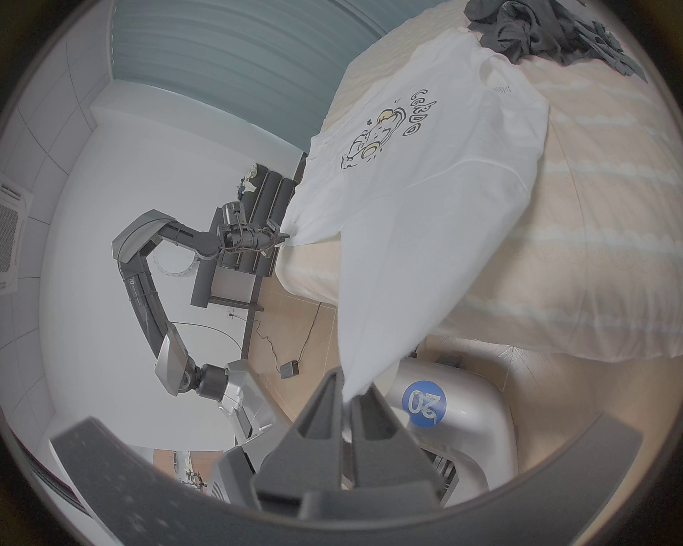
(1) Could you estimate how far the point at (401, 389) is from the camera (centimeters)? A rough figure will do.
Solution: 35
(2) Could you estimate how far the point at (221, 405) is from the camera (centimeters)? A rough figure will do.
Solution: 32
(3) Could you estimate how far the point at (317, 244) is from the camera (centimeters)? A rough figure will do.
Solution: 41
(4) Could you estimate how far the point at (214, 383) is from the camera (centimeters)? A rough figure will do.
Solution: 33
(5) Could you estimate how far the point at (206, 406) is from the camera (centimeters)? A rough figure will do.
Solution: 156
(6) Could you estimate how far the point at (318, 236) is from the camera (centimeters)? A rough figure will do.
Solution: 41
